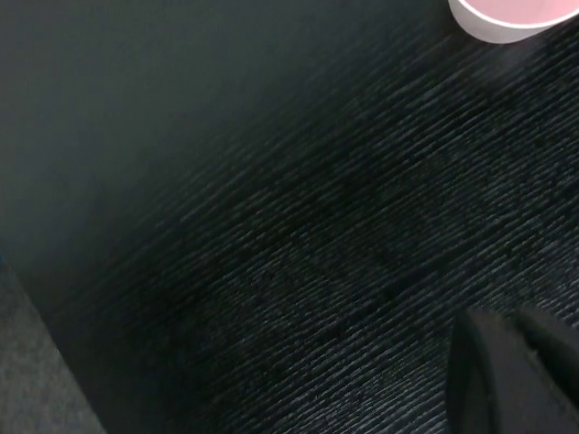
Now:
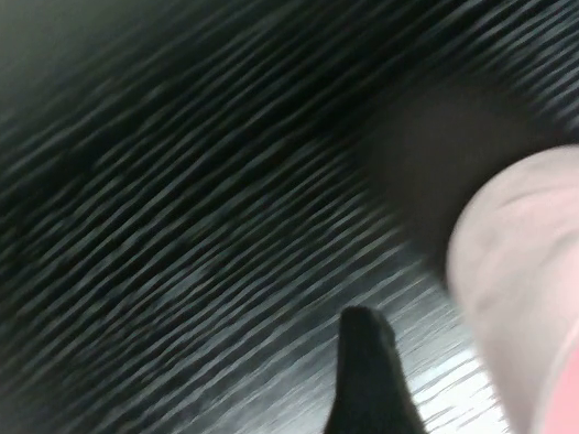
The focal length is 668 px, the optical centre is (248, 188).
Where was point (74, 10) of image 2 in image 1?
out of view
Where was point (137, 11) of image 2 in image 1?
out of view
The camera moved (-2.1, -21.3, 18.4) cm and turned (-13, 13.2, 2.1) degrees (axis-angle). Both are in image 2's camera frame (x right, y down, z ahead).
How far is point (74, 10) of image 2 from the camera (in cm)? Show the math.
In image 1: out of view, so can't triangulate
Depth ≈ 17.2 cm
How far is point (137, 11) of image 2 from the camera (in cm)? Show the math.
In image 1: out of view, so can't triangulate
Depth ≈ 17.2 cm
